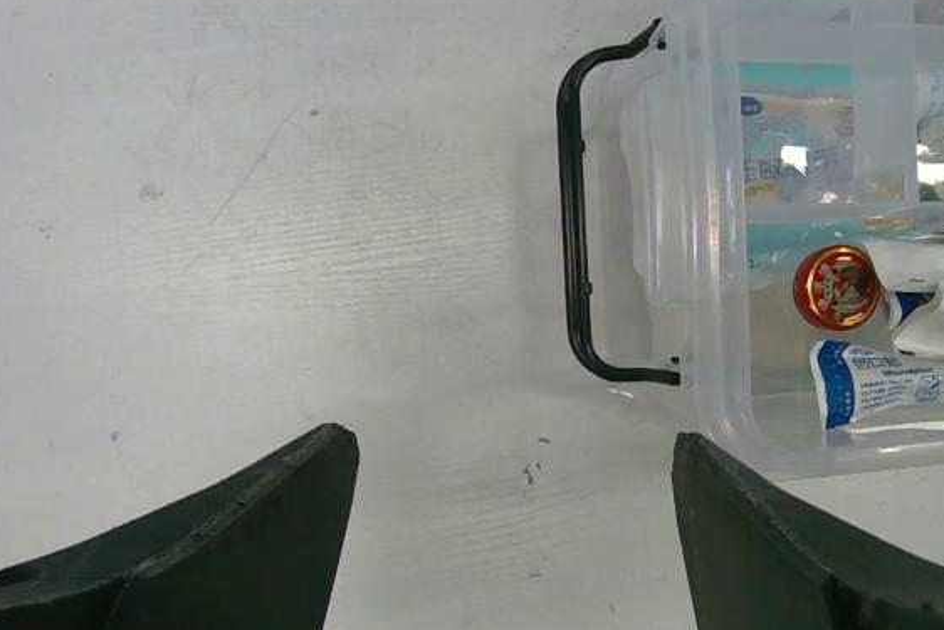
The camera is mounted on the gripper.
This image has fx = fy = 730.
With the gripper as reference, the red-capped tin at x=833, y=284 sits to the right.
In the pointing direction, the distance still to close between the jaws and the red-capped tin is 7.3 cm.
